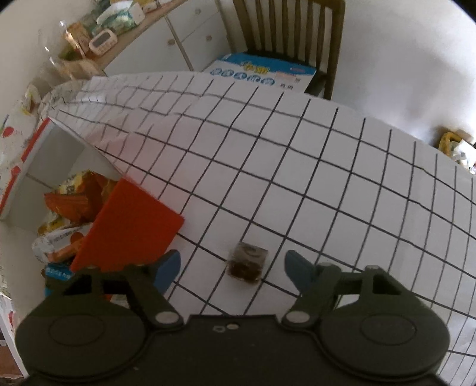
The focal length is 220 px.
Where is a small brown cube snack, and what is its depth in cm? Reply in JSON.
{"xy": [247, 262], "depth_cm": 18.1}
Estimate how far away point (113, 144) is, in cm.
30.7
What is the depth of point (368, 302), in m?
0.058
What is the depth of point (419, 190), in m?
0.184
